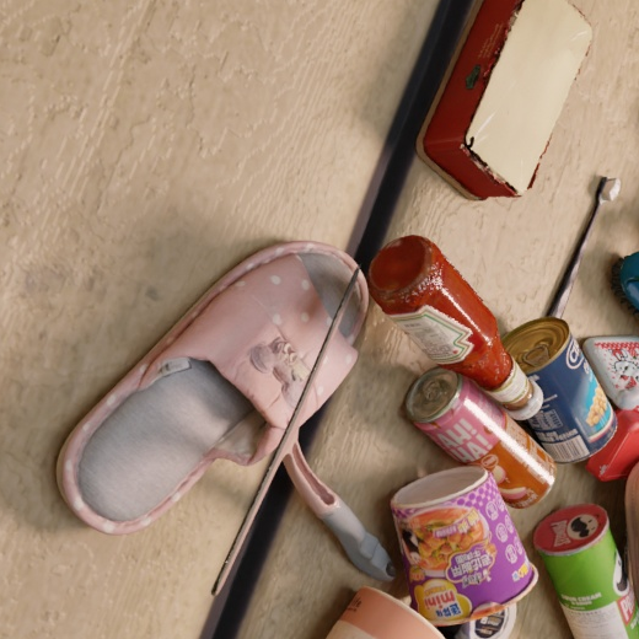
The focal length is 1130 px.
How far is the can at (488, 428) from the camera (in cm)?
94.1
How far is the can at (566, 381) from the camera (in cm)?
98.2
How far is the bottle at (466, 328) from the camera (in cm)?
84.4
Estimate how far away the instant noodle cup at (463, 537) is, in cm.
90.4
